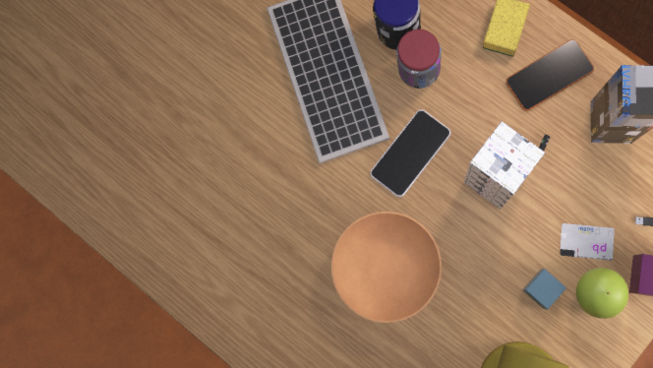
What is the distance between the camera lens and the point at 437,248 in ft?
4.13

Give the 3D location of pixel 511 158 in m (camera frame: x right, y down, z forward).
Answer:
(0.267, -0.036, 1.099)

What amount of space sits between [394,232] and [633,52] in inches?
40.70

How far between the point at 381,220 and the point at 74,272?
1108 mm

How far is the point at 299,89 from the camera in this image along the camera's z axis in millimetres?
1360

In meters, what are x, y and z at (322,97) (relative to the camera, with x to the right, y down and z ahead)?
(-0.007, -0.151, 1.350)

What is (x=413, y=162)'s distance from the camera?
132.2 cm

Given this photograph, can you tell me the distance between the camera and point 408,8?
1.23m

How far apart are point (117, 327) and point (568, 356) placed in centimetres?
123.6

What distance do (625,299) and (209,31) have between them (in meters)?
0.85

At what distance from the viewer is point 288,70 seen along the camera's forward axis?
1.37m

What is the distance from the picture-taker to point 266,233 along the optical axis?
1347 millimetres

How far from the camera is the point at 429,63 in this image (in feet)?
4.04

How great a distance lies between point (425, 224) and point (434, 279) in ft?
0.33

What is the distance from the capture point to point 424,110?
133.3 centimetres

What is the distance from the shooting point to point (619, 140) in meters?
1.26

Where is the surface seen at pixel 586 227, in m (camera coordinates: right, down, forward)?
(0.436, 0.073, 1.276)
